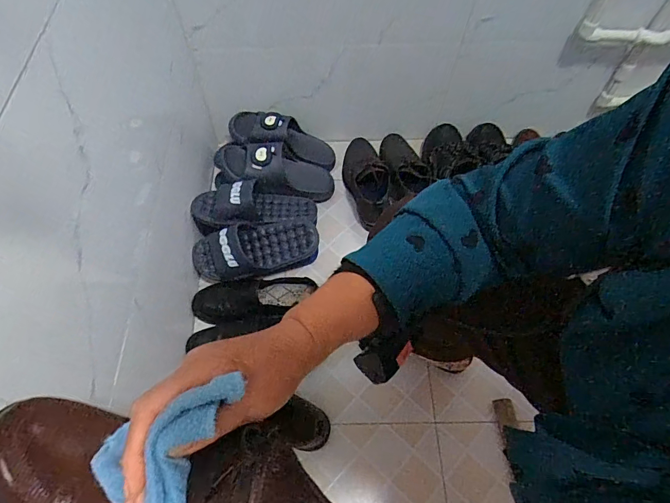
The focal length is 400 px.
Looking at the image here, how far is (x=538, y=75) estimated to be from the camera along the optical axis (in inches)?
39.32

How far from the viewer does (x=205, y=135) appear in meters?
1.05

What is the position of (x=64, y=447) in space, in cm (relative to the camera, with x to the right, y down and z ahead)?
(-19.1, 13.9, 27.4)

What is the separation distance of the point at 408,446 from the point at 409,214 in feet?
1.88

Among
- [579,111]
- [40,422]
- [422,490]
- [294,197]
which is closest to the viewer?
[40,422]

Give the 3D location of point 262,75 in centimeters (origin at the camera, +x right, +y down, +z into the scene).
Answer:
(-17.6, -42.0, 98.2)

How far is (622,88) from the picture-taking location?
0.98 m

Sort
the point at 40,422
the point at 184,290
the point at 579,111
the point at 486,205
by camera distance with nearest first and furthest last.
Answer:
the point at 40,422, the point at 486,205, the point at 184,290, the point at 579,111

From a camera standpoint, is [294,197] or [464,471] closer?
[464,471]

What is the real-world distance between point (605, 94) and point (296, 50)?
743 mm

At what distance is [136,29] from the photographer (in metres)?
0.85

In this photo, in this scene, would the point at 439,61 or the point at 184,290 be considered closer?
the point at 184,290

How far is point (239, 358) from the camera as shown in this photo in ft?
0.85

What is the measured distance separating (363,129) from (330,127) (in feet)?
0.32

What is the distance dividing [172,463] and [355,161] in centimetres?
86.1

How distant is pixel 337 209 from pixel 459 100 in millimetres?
438

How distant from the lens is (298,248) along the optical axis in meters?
0.85

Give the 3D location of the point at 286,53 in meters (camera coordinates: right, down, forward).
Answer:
(-0.116, -0.466, 0.974)

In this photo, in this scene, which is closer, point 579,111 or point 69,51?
point 69,51

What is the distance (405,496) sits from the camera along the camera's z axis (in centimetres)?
72.8

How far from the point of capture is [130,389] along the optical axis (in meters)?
0.71

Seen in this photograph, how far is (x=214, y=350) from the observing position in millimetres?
259

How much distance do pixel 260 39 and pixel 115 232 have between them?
21.13 inches
